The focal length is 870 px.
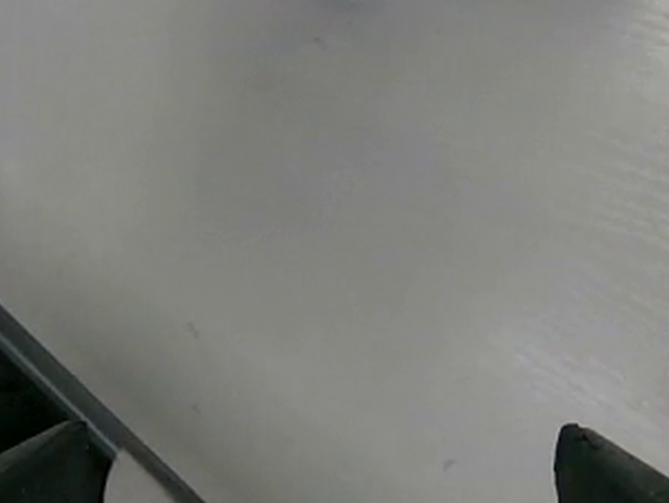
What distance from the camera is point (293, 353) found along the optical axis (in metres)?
0.393

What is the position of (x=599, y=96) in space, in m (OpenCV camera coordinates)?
(0.085, -0.050, 0.283)

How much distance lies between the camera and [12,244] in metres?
0.579

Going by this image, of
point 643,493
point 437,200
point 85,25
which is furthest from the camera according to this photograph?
point 85,25

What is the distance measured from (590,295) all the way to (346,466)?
0.141 m

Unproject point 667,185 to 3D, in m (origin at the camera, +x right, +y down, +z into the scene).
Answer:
(0.103, -0.020, 0.268)

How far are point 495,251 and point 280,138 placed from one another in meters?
0.121

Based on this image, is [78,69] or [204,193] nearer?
[204,193]

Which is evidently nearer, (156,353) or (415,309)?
(415,309)

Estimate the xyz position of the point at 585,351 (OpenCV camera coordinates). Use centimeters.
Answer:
(8.5, 3.4, 29.0)

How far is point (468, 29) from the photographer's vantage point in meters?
0.317

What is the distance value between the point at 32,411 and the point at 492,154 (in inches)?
14.78

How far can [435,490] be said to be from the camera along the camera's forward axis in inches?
13.41

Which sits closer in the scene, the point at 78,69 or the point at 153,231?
the point at 153,231

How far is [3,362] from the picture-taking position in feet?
1.907

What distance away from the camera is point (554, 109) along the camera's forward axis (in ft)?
0.966

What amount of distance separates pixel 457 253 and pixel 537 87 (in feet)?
0.218

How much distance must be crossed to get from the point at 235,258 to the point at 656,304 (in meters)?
0.208

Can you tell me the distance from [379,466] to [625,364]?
0.123 meters

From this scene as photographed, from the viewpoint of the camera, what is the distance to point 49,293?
54.8 centimetres

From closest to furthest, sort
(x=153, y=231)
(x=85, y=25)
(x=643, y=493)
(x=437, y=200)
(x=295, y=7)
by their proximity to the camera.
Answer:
(x=643, y=493) → (x=437, y=200) → (x=295, y=7) → (x=153, y=231) → (x=85, y=25)

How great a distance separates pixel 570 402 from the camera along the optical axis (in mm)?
295

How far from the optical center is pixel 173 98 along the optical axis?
0.442 m
